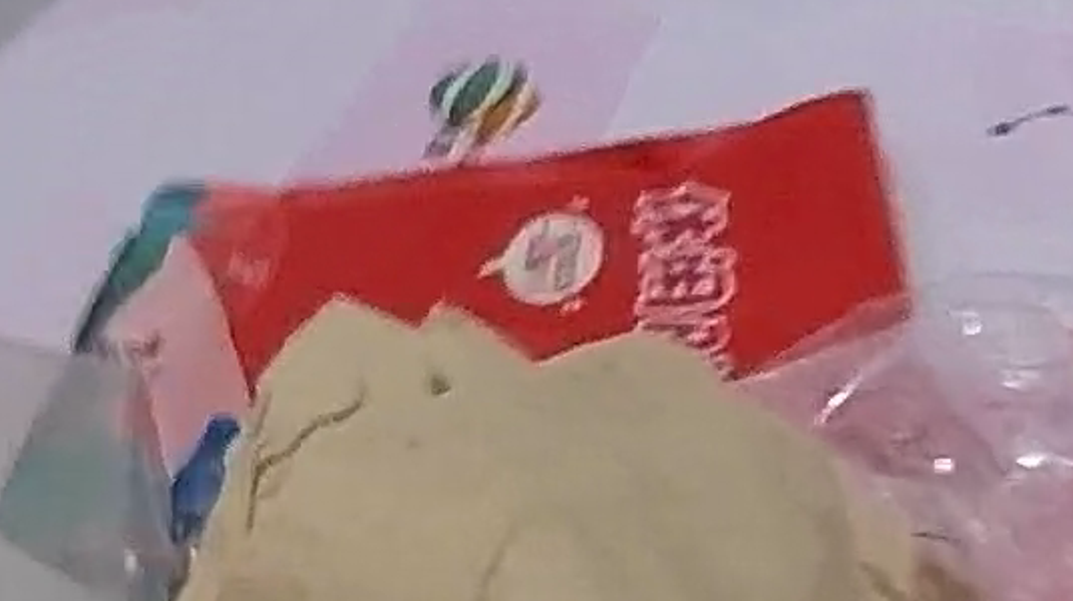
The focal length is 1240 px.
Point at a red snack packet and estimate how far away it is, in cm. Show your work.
Location: (743, 245)
Endpoints: (225, 318), (894, 219)
Apparent size = sqrt((894 - 225)^2 + (318 - 219)^2) = 676 px
True size ≈ 16.9 cm
Distance = focal length * true size / apparent size = 1240 * 16.9 / 676 = 31.0 cm
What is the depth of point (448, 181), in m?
0.34
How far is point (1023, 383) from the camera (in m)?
0.25
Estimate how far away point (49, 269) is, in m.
0.35
